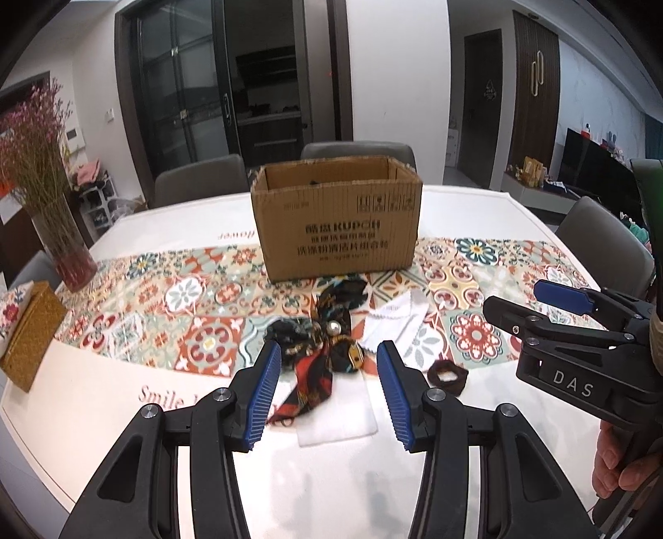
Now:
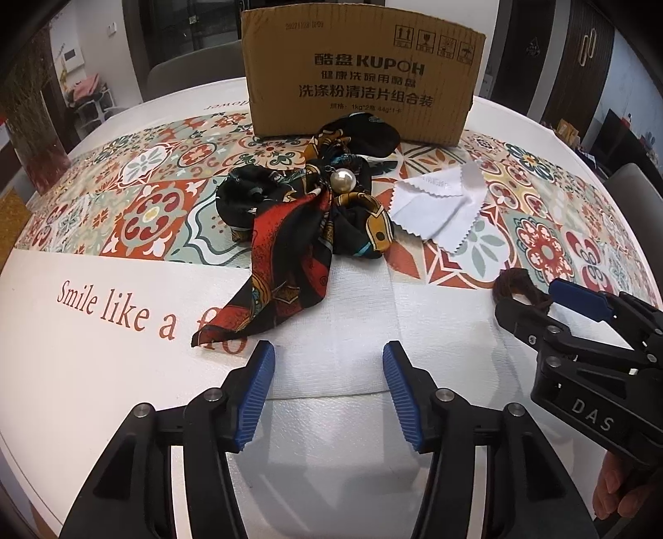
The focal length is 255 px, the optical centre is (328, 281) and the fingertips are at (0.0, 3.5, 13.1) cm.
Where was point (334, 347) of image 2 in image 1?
[339, 418]
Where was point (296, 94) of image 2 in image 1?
[295, 253]
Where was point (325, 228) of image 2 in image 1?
[328, 361]
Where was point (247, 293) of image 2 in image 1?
[294, 398]
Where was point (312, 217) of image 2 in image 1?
[321, 359]
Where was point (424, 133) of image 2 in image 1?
[386, 264]
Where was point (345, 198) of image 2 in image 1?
[336, 340]
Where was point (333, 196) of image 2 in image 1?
[329, 341]
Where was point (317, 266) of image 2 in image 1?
[326, 381]
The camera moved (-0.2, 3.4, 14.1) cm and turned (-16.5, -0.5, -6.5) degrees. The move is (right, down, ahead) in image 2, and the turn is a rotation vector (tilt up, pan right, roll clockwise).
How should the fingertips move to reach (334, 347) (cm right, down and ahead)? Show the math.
Same point in image 1: (339, 418)
Lens distortion: too large to triangulate
Depth by eye ≈ 12.8 cm
Right of the camera = (x - centre x) · depth / focal length = (334 - 328) · 12.8 / 255 = 0.3 cm
Down from the camera = (y - centre y) · depth / focal length = (347 - 281) · 12.8 / 255 = 3.3 cm
From the fingertips = (right, down, depth) - fingertips = (0.3, 3.3, 12.8) - (0.0, 3.5, 13.1) = (0.3, -0.2, -0.3) cm
Between the fingers? yes
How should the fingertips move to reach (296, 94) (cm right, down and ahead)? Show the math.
Same point in image 1: (295, 253)
Lens distortion: too large to triangulate
Depth by eye ≈ 19.7 cm
Right of the camera ≈ -3.1 cm
Down from the camera ≈ -18.1 cm
From the fingertips = (right, down, depth) - fingertips = (-3.1, -18.1, 19.7) - (0.0, 3.5, 13.1) = (-3.1, -21.6, 6.6) cm
Between the fingers? no
